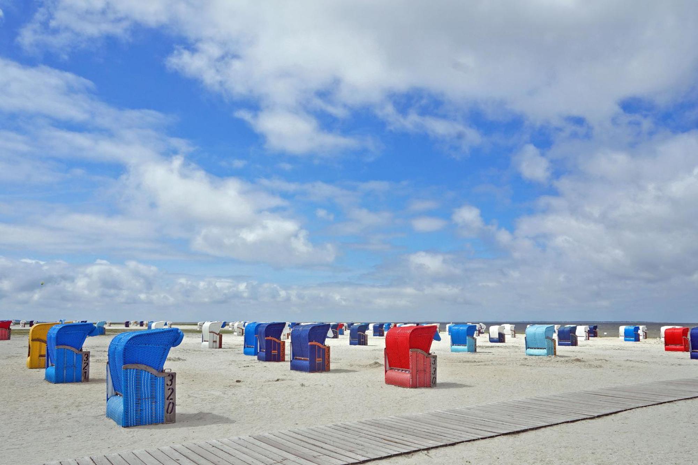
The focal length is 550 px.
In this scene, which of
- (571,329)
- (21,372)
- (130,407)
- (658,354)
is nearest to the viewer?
(130,407)

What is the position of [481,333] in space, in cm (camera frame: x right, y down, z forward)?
(1713, 1301, 7075)

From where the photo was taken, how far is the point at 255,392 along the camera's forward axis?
15.7 meters

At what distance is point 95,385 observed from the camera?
17141 mm

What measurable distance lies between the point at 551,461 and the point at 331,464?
313 cm

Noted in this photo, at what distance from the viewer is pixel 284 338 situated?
5441cm

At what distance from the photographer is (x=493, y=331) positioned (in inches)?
1980

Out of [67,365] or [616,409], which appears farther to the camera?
[67,365]

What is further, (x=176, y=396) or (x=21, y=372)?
(x=21, y=372)

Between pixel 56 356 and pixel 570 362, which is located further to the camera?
pixel 570 362

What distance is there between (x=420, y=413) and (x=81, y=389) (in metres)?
10.5

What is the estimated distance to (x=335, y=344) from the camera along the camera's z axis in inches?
1797

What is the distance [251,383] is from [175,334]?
274 inches

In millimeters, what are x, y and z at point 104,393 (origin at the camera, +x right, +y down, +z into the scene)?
(-6808, 4490, 15273)

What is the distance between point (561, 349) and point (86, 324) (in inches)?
1230

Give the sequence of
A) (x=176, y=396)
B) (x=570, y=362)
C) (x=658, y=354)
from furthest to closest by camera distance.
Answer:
(x=658, y=354) > (x=570, y=362) > (x=176, y=396)

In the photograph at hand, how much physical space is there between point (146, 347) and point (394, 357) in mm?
8133

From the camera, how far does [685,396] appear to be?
13.5 meters

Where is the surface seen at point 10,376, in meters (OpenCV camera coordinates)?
(-12.03, 5.12, 19.52)

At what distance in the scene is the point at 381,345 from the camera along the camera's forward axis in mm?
44562

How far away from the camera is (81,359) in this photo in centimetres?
1803

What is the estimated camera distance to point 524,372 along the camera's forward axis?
68.3 feet

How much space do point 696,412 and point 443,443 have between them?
6343 millimetres
